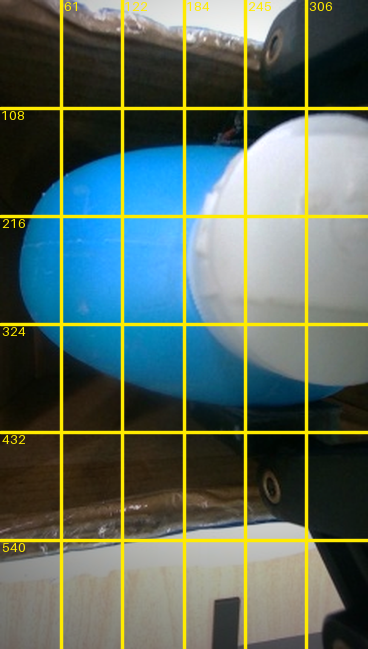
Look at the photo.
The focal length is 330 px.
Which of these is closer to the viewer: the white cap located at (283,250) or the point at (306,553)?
the white cap located at (283,250)
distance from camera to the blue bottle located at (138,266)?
63 mm
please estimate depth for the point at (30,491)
63 mm
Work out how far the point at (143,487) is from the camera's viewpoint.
66 mm
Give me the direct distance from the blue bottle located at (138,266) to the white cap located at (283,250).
27 mm
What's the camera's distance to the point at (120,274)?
63 mm
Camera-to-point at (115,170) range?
68 mm
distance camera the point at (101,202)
65 mm
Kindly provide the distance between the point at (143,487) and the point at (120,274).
42 mm
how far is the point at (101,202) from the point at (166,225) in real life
14 mm
